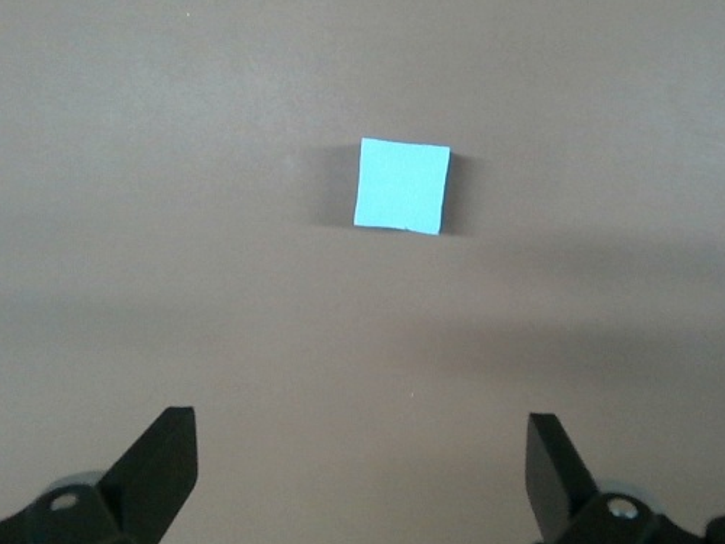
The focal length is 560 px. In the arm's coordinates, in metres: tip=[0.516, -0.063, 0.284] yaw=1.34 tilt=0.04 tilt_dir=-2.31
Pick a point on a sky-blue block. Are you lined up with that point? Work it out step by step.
Sky-blue block: at (403, 187)
Spot straight below the gripper: (396, 285)
Error right in the picture ≈ 0.009 m
Error up in the picture ≈ 0.077 m
Picture right, in the arm's axes = (cos(yaw), sin(yaw)) = (cos(1.34), sin(1.34)) = (0.229, 0.973)
Picture up, in the arm's axes = (-sin(yaw), cos(yaw)) = (-0.973, 0.229)
Move = error right × picture right + error up × picture up = 0.009 × (0.229, 0.973) + 0.077 × (-0.973, 0.229) = (-0.073, 0.026) m
Target = tip + move = (0.516, -0.063) + (-0.073, 0.026) = (0.443, -0.037) m
Distance to move = √((-0.073)² + 0.026²) = 0.077 m
Lined up (within 0.02 m)? 0.077 ≥ 0.02, so no
